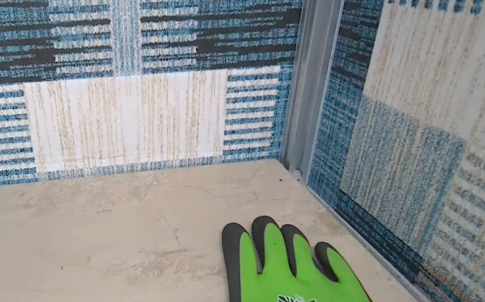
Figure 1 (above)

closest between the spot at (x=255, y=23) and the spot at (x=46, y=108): The spot at (x=46, y=108)
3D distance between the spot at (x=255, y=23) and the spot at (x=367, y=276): 0.303 metres
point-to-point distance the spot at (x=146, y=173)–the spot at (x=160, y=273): 0.171 metres
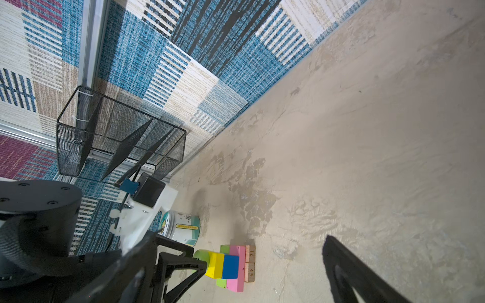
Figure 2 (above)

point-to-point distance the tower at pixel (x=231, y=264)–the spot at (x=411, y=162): 0.267 metres
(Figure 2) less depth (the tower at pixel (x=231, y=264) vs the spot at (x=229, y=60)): The tower at pixel (x=231, y=264)
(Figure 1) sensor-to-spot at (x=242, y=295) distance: 0.282 metres
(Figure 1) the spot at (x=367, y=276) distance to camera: 0.350 metres
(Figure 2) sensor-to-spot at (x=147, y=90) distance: 0.513 metres
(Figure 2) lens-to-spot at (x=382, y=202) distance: 0.189 metres
